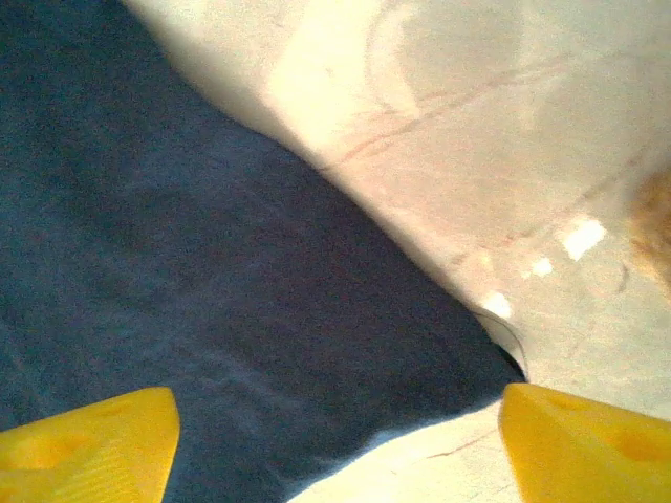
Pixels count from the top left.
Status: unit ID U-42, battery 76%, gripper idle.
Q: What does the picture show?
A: A piece of dark fabric lies on a pale, shiny, veined surface, with two yellow gripper fingers at the bottom edge.
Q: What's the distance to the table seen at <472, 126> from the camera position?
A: roughly 113 millimeters
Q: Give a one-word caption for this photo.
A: Fabric
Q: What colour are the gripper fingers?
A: Yellow
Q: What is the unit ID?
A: U-42
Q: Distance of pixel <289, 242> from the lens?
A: roughly 143 millimeters
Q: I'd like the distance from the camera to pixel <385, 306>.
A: roughly 143 millimeters
